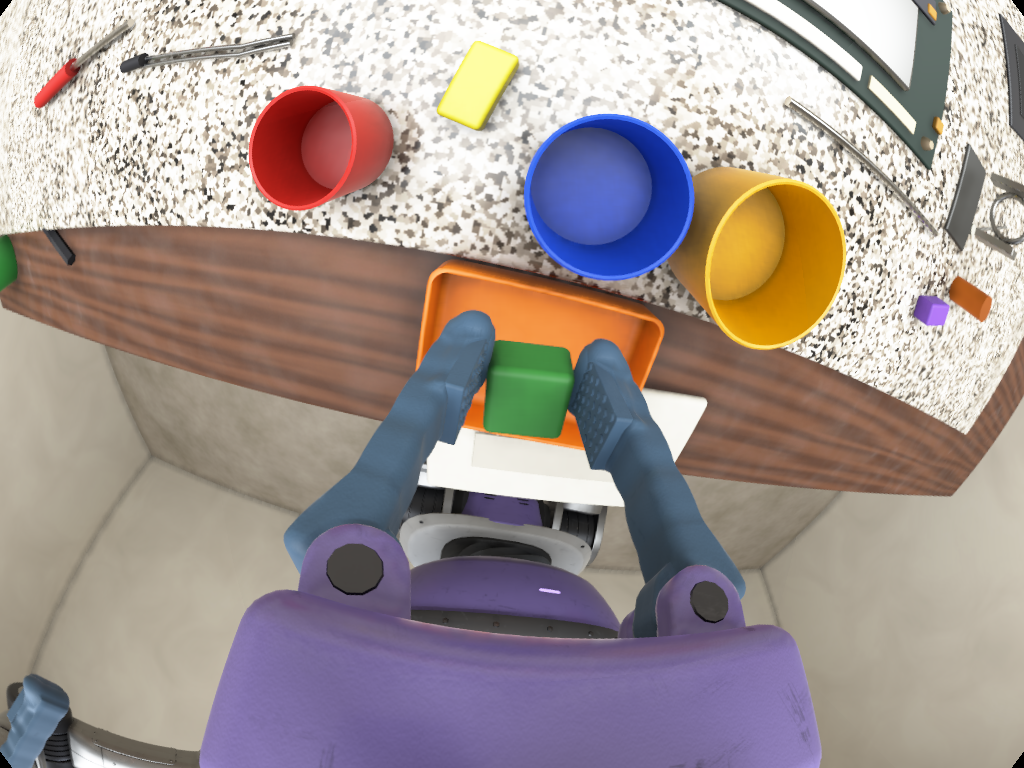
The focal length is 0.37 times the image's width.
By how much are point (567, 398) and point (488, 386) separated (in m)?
0.027

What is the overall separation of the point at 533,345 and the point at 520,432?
0.032 meters

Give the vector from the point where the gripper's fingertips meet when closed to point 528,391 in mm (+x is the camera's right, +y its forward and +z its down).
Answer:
(-2, -7, 11)

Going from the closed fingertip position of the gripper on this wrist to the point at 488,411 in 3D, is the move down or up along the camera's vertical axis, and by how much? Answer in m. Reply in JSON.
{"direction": "down", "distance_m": 0.018}

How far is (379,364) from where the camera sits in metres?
0.276

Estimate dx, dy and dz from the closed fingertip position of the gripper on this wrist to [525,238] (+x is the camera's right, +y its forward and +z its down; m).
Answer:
(0.000, 0.071, -0.075)

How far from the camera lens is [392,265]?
0.757 feet

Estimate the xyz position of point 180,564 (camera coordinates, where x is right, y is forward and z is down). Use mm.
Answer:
(-1661, 1232, 904)

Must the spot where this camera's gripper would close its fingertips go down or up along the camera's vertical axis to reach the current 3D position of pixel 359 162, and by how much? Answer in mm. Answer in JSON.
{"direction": "up", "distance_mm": 91}

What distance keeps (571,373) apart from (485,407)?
3.3 cm

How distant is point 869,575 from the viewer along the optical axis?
1.154 metres

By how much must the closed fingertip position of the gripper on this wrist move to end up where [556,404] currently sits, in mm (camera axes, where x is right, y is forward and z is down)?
(8, -4, 15)

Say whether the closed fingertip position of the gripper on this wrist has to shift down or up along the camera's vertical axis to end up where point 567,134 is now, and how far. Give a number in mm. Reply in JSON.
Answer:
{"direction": "up", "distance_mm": 119}

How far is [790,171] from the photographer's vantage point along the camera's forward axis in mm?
165

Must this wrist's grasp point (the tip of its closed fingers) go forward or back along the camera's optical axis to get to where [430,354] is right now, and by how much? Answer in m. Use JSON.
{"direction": "back", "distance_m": 0.028}

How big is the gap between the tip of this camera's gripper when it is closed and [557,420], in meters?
0.023

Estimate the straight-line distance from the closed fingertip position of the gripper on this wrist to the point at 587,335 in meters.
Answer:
0.122

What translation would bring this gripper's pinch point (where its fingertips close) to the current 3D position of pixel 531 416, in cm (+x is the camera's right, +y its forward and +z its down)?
(0.0, -0.1, 2.0)

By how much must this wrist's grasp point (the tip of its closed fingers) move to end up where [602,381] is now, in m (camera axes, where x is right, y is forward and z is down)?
(0.020, -0.021, 0.007)

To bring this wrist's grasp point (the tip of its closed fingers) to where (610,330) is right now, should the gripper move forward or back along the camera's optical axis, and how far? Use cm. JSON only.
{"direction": "forward", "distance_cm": 10.9}
